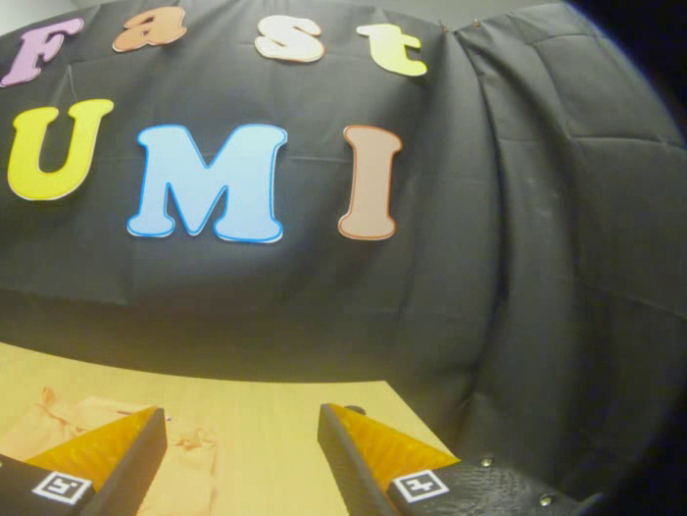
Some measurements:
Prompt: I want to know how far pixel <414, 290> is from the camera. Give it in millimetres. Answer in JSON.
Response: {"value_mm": 774}

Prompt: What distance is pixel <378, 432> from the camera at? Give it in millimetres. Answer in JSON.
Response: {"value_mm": 114}

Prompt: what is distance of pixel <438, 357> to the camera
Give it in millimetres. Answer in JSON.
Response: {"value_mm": 780}

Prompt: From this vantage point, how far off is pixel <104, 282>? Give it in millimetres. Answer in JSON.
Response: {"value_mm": 546}

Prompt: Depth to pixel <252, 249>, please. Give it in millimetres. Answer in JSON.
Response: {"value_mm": 654}

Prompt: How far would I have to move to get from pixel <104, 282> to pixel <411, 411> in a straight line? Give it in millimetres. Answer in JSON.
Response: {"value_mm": 767}

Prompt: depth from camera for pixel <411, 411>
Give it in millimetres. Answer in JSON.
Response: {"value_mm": 609}

